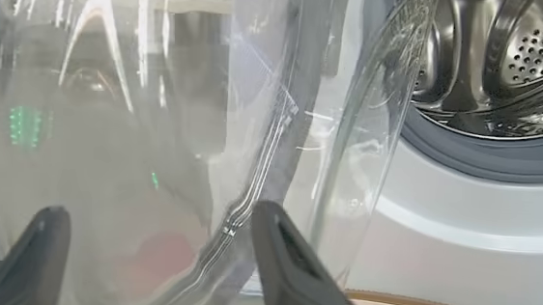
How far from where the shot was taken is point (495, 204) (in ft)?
1.769

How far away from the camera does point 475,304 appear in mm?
586

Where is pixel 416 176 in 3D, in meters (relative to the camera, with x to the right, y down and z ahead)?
(0.144, 0.024, 0.530)

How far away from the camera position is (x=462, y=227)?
0.556 meters

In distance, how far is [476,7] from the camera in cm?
73.8

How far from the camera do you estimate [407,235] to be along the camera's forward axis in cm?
54.8

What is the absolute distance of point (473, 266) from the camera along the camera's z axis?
1.831 ft

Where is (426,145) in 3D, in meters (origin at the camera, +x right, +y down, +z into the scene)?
(0.148, -0.007, 0.508)

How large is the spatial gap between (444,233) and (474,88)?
0.333 m

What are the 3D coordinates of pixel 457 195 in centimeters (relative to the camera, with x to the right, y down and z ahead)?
(18.5, 4.4, 53.8)

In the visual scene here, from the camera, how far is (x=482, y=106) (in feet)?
2.628

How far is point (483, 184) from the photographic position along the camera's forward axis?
530mm

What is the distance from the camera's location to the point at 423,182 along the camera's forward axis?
0.533 meters
